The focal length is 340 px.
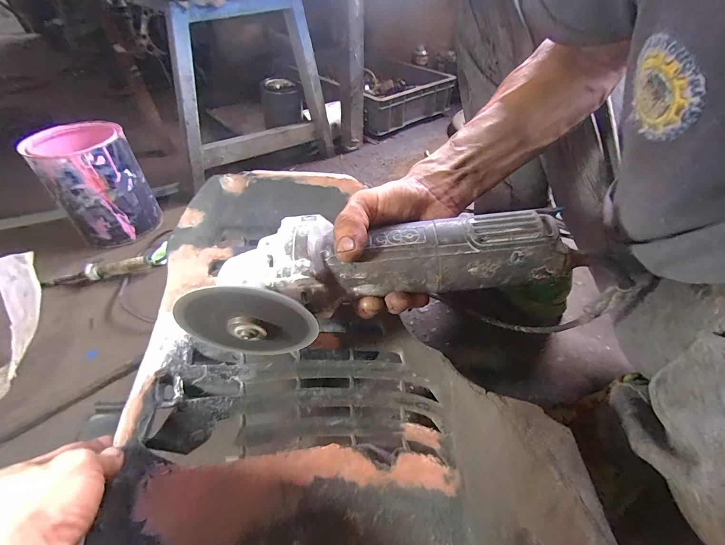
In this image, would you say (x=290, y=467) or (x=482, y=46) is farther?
(x=482, y=46)

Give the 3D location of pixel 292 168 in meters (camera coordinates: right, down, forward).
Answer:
(-0.196, -0.289, 0.943)

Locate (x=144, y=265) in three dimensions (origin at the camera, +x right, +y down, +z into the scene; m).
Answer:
(-0.409, -0.013, 0.634)

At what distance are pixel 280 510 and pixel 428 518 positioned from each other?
0.468 ft

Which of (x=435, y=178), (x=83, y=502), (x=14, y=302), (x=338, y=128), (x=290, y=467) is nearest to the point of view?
(x=83, y=502)

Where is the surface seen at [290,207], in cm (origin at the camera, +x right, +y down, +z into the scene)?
(-7.3, -6.6, 34.4)

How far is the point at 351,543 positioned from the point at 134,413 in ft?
0.766

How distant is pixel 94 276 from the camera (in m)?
0.616

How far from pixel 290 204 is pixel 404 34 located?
109.0 centimetres

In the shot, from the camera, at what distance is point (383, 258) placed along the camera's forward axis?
0.244 metres

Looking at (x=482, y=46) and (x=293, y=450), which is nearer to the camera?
(x=293, y=450)

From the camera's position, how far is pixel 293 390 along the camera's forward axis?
0.352 m

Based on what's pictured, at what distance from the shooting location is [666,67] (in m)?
0.196

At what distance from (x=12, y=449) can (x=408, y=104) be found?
1.156 meters

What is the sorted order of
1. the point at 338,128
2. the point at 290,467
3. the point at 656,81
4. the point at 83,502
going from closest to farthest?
the point at 83,502, the point at 656,81, the point at 290,467, the point at 338,128

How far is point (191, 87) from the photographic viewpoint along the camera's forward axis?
0.687 meters

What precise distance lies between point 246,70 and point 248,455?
1054 mm

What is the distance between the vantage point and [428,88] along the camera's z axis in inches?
43.13

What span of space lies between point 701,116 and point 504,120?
5.33 inches

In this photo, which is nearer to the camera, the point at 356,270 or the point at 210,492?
the point at 356,270

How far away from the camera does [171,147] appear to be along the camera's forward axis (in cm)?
103.6

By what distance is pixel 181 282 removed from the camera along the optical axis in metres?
0.321

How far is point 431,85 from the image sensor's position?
1090mm
